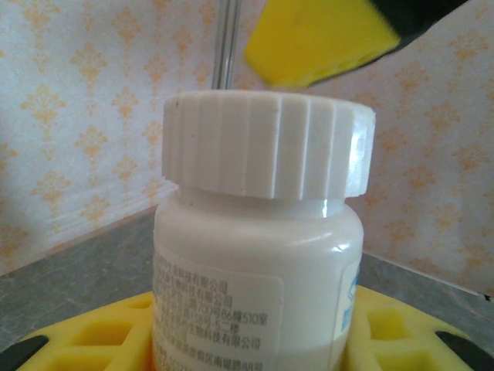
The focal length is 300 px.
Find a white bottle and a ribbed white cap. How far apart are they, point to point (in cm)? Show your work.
White bottle: at (258, 235), depth ≈ 4.6 cm
Ribbed white cap: at (263, 144), depth ≈ 4.4 cm
Gap in the image plane ≈ 1.3 cm
Depth gap = 4.6 - 4.4 = 0.2 cm
Straight-line distance = √(gap in the image plane² + depth gap²) = √(1.3² + 0.2²) = 1.3 cm
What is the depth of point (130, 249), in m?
0.509
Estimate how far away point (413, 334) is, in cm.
6.1
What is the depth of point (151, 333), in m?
0.065
